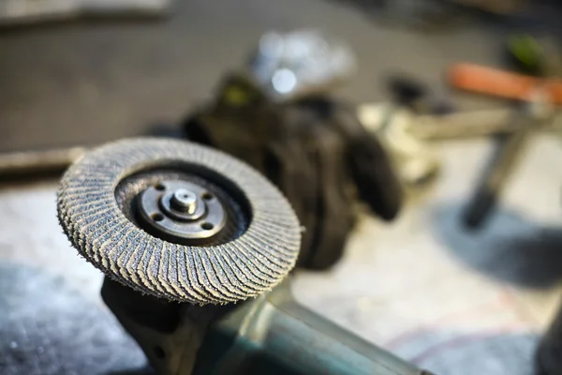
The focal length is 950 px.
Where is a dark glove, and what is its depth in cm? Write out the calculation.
Pixel: (304, 159)
Endpoints: (218, 96), (389, 219)
Apparent size = √((389 − 218)² + (219 − 96)²) = 211 px
Physical size ≈ 14.9 cm
Depth = focal length × physical size ÷ apparent size = 950 × 14.9 ÷ 211 = 67.1 cm
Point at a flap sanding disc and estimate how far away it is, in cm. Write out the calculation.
Pixel: (172, 256)
Endpoints: (60, 188), (296, 254)
Apparent size = √((296 − 60)² + (254 − 188)²) = 245 px
Physical size ≈ 12.3 cm
Depth = focal length × physical size ÷ apparent size = 950 × 12.3 ÷ 245 = 47.7 cm
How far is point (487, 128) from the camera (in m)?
0.87
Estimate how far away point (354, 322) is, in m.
0.64
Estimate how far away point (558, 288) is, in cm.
71.2
